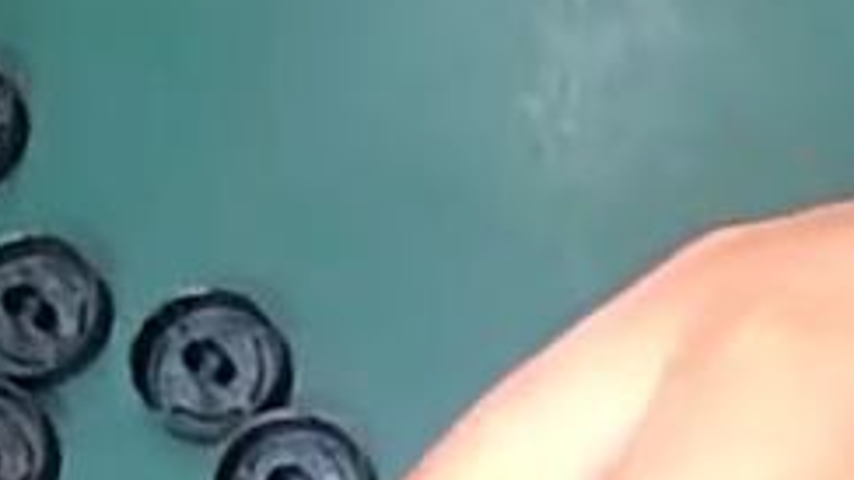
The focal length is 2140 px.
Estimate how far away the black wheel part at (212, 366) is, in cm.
35.6
